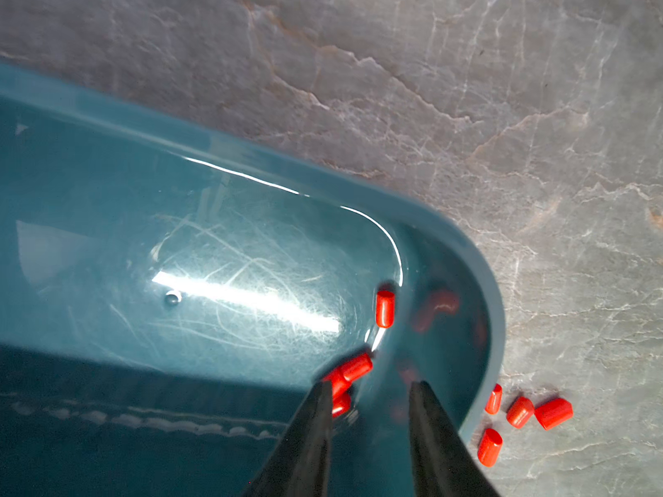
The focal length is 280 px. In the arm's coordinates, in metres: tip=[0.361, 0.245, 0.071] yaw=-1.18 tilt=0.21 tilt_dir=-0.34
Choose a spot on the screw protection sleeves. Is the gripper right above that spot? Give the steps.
Screw protection sleeves: at (384, 307)
Going straight down, the gripper lands at: (354, 311)
Error right in the image ≈ 0.015 m
Error up in the image ≈ 0.003 m
Image right, in the arm's axes = (cos(yaw), sin(yaw)) = (cos(-1.18), sin(-1.18)) = (0.381, -0.925)
Image up, in the arm's axes = (-sin(yaw), cos(yaw)) = (0.925, 0.381)
Move = error right · image right + error up · image up = 0.015 · (0.381, -0.925) + 0.003 · (0.925, 0.381) = (0.008, -0.013) m
Goal = tip + move = (0.361, 0.245) + (0.008, -0.013) = (0.369, 0.232) m
Length of the move = √(0.008² + (-0.013)²) = 0.015 m
Lined up (within 0.02 m)? 0.015 < 0.02, so yes
